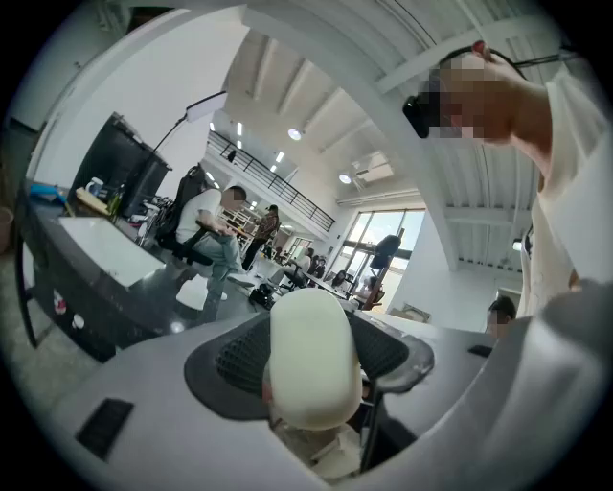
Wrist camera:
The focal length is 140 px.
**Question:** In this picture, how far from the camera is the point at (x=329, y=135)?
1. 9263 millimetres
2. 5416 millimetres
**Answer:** 2. 5416 millimetres

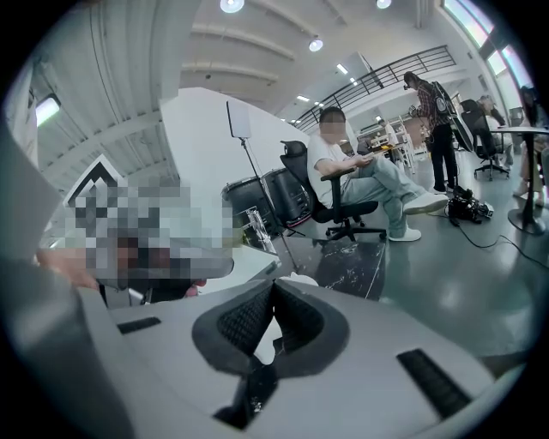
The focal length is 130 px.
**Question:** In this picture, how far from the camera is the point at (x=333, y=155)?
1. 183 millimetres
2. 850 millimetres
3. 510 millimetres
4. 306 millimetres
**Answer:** 2. 850 millimetres

